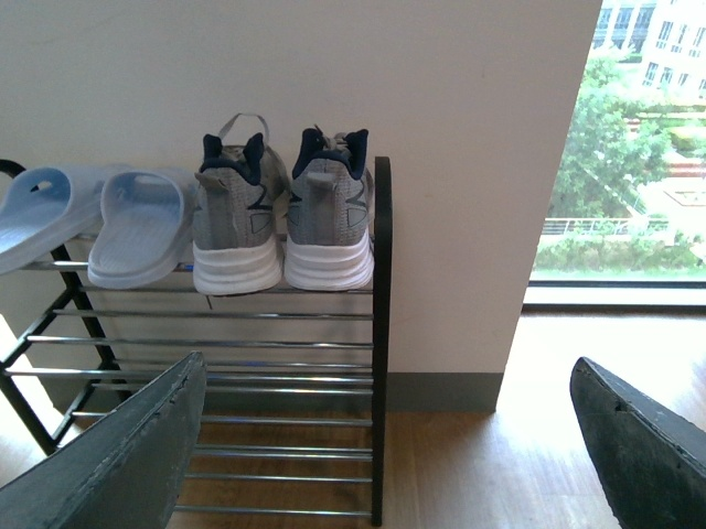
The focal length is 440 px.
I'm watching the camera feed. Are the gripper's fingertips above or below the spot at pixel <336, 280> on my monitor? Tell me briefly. In the picture, the gripper's fingertips are below the spot at pixel <336, 280>.
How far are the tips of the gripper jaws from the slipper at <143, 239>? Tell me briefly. Around 376 millimeters, I'd say.
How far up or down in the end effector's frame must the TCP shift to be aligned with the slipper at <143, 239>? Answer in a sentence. It's 112 millimeters down.
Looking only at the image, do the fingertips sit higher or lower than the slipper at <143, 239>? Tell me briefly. The fingertips are lower in the image.
